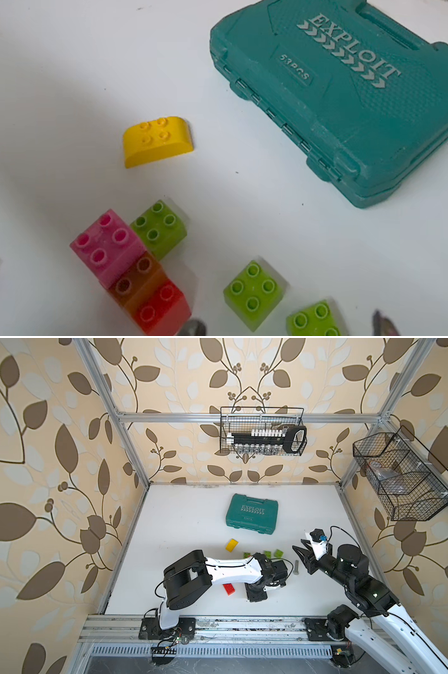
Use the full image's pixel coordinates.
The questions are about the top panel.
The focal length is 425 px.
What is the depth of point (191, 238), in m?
0.359
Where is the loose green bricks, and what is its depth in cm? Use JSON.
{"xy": [254, 292], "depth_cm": 31.6}
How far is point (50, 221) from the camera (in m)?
0.365
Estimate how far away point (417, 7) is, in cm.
58.6
